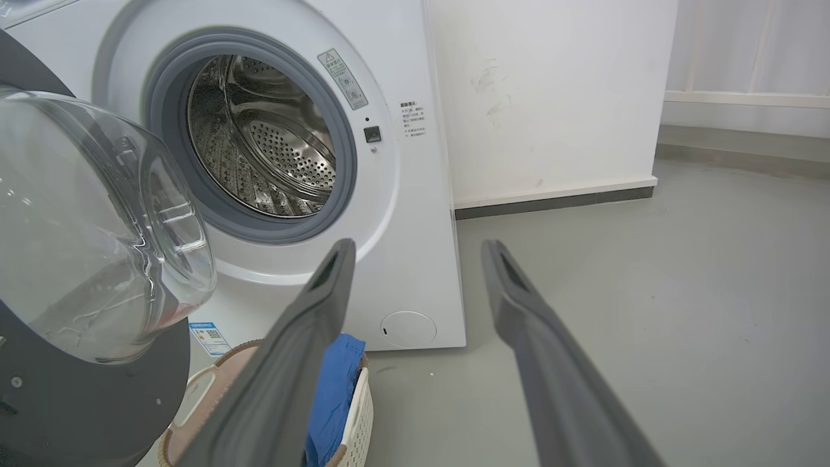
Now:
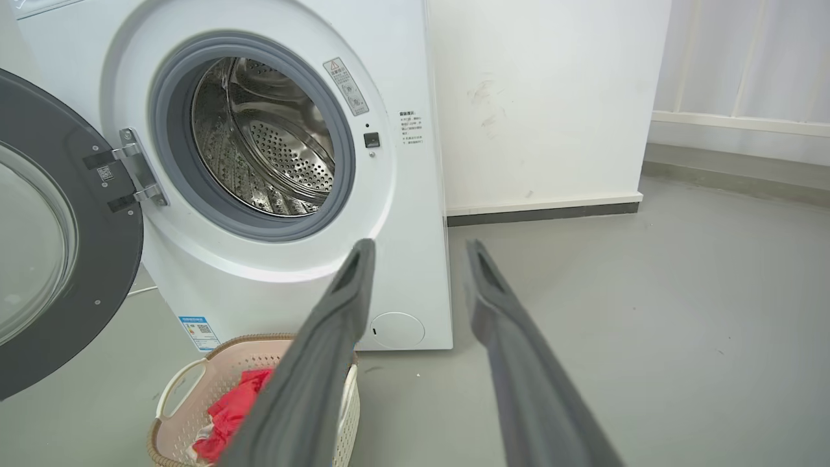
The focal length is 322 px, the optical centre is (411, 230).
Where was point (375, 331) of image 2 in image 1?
[385, 330]
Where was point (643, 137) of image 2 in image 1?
[656, 121]
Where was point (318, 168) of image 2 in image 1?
[320, 167]
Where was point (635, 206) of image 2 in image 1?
[650, 191]
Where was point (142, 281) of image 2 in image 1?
hidden
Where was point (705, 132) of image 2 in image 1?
[719, 111]
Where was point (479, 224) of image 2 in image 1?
[488, 216]
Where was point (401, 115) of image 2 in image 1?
[401, 107]
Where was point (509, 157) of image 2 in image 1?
[516, 146]
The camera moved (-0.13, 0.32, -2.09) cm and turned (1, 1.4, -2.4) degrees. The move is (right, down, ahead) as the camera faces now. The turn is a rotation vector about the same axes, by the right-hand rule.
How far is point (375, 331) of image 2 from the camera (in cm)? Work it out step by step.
Same point in image 1: (385, 330)
Lens distortion: small
Without the rotation = (385, 330) rotated by (-1, -1.4, 2.4) degrees = (373, 335)
Disparity in y = 335 - 331 = 4 px, too small to triangulate
Depth ~ 67.9 cm
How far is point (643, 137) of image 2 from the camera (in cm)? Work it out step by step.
Same point in image 1: (656, 121)
Lens distortion: small
Without the rotation = (656, 121) rotated by (-1, -1.4, 2.4) degrees = (647, 139)
Disparity in x = 647 - 643 = 4 px, too small to triangulate
Depth ~ 99.6 cm
